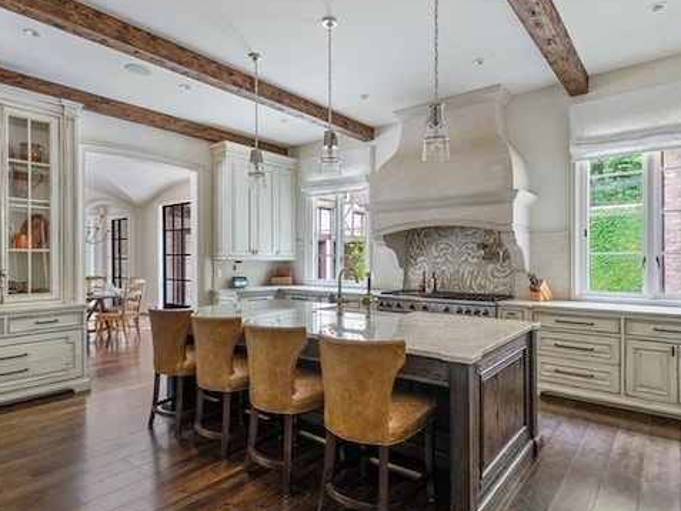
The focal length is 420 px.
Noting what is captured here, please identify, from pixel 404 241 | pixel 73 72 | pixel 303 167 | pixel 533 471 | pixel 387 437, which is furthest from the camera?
pixel 303 167

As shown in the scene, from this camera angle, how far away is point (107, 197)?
9.72 meters

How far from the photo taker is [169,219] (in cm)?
932

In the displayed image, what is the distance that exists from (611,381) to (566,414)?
19.4 inches

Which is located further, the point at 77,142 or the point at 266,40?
the point at 77,142

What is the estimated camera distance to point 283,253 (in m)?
6.42

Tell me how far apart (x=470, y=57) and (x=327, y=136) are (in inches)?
61.5

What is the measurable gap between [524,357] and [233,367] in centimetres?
190

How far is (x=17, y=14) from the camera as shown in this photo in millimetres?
3061

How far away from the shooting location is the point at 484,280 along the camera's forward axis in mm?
4693

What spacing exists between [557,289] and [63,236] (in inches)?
196

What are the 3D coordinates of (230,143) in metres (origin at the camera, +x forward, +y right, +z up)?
(5.71, -1.45, 1.49)

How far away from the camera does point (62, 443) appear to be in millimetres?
3057

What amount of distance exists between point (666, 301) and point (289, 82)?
4084mm

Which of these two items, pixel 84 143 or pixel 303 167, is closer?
pixel 84 143

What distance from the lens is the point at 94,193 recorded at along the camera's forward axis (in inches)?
386

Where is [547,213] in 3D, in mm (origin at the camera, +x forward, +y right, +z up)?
(4316, 2171, 437)

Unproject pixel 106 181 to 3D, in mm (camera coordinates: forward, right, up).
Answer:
(8861, -4761, 1495)

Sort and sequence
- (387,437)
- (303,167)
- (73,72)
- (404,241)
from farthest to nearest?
(303,167) → (404,241) → (73,72) → (387,437)

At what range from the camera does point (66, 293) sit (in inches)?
168

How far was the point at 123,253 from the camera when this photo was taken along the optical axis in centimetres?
1021

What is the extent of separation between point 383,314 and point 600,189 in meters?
2.65
